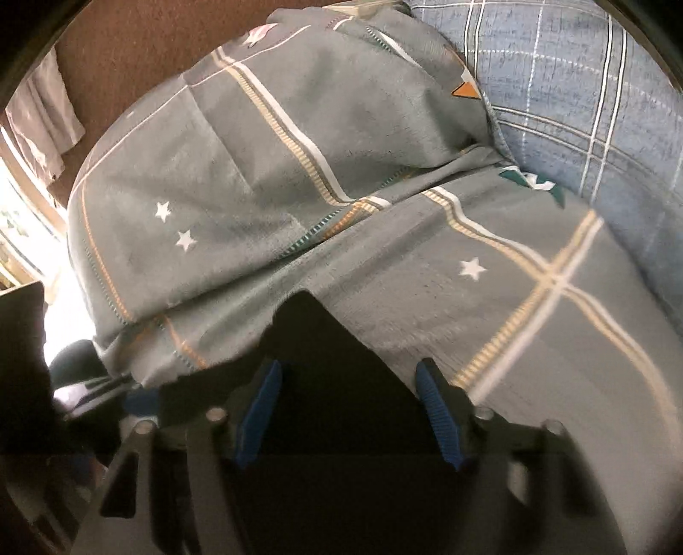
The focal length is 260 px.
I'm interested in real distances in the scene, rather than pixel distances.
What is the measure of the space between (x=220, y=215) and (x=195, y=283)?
0.168ft

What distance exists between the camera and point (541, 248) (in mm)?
142

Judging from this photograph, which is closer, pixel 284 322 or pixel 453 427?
pixel 453 427

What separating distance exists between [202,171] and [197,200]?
2.4 centimetres

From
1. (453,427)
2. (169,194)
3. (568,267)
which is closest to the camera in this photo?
(453,427)

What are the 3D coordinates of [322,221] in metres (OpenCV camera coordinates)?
(-0.017, -0.050, 0.182)

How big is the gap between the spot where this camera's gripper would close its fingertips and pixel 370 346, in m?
0.014

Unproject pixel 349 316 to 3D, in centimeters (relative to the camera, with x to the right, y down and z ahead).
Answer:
(0.1, 1.3, 14.4)

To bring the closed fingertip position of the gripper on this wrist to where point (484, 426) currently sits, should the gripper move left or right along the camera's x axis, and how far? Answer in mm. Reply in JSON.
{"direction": "right", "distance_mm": 42}

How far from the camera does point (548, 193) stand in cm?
16.7

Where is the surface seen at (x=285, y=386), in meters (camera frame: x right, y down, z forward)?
(-0.030, 0.045, 0.120)

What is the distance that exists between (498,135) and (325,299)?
9.81 inches

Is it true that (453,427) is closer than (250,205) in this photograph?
Yes

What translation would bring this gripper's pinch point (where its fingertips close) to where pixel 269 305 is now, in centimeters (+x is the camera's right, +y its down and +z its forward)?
(-4.9, -2.8, 2.9)

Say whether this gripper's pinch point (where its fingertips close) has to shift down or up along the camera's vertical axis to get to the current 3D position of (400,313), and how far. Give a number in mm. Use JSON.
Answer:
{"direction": "up", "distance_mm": 25}

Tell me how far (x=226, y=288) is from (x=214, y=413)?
12.2cm

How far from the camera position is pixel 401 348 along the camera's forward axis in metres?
0.129

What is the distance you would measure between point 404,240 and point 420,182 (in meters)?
0.070

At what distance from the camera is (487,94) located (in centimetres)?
18.6

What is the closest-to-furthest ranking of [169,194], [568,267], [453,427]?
1. [453,427]
2. [568,267]
3. [169,194]

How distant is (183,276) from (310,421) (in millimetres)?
134

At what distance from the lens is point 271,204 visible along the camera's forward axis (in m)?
0.179

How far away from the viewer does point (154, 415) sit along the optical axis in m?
0.117

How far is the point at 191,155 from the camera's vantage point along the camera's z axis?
0.524 feet

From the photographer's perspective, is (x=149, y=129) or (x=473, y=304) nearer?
(x=473, y=304)

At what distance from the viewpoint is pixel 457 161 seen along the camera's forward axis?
0.206 m

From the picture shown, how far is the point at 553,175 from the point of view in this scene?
16.9 centimetres
